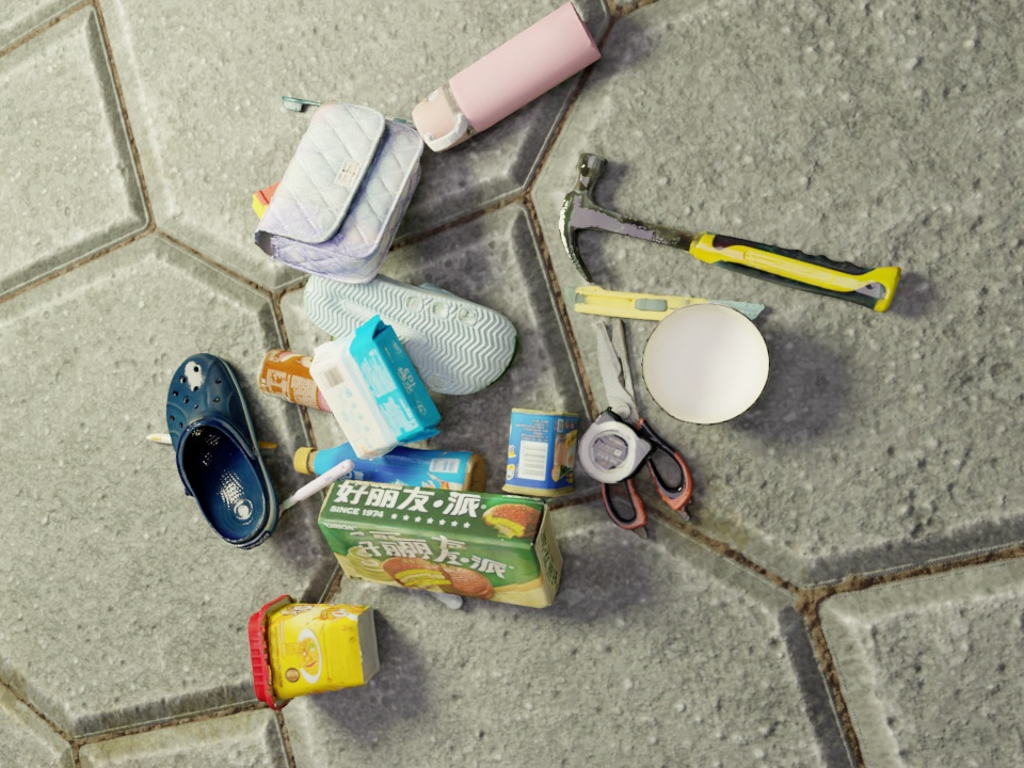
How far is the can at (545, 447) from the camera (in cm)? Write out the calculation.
Edges: (543, 411), (535, 496)
Real size across the view ~ 8.7 cm
Apparent size = sqrt((543 - 535)**2 + (496 - 411)**2) = 85 px
Focal length ~ 980 px
Depth = focal length * real size / apparent size = 980 * 8.7 / 85 = 100.3 cm
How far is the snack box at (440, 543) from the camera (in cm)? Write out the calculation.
Edges: (317, 523), (563, 558)
Real size across the view ~ 26.2 cm
Apparent size = sqrt((563 - 317)**2 + (558 - 523)**2) = 248 px
Depth = focal length * real size / apparent size = 980 * 26.2 / 248 = 103.5 cm
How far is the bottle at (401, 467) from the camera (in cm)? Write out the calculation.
Edges: (293, 457), (486, 472)
Real size across the view ~ 21.5 cm
Apparent size = sqrt((486 - 293)**2 + (472 - 457)**2) = 194 px
Depth = focal length * real size / apparent size = 980 * 21.5 / 194 = 108.6 cm
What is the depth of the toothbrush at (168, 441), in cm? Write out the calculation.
Edges: (145, 438), (276, 444)
Real size across the view ~ 16.3 cm
Apparent size = sqrt((276 - 145)**2 + (444 - 438)**2) = 131 px
Depth = focal length * real size / apparent size = 980 * 16.3 / 131 = 121.9 cm
